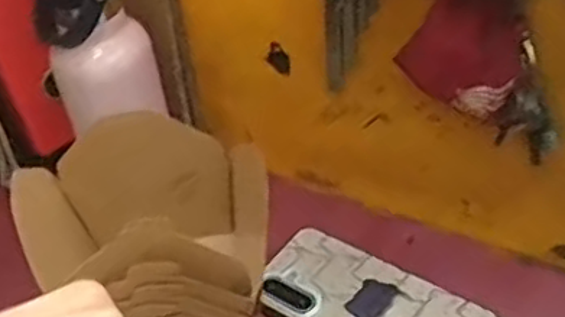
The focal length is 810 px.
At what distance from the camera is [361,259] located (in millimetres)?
576

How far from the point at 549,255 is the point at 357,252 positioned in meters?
0.133

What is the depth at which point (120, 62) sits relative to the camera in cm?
56.8

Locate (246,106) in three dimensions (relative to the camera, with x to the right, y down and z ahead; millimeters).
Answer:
(-29, -41, 644)

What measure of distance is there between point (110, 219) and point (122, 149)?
0.051 meters

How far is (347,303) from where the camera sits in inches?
21.75

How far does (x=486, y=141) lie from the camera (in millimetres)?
532

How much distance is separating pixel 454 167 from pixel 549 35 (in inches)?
5.06

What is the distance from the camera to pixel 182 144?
47.3cm

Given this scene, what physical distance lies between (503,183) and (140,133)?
24.6cm

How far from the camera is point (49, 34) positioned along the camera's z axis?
55.3 centimetres

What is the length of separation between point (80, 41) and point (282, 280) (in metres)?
0.217

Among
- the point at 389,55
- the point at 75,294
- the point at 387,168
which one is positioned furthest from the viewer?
the point at 387,168

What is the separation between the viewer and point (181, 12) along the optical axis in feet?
2.033

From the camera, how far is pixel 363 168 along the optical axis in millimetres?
611

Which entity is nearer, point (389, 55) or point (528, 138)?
point (528, 138)

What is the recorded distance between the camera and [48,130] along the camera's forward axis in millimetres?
658

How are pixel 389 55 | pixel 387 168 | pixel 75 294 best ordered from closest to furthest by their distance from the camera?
1. pixel 75 294
2. pixel 389 55
3. pixel 387 168

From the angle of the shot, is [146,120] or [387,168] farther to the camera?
[387,168]

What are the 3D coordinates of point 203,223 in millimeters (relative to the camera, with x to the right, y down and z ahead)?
(-51, 42, 515)

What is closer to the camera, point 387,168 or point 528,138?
point 528,138

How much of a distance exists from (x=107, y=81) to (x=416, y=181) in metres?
0.233

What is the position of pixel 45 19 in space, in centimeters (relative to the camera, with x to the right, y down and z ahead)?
(-16.1, -9.4, 54.9)
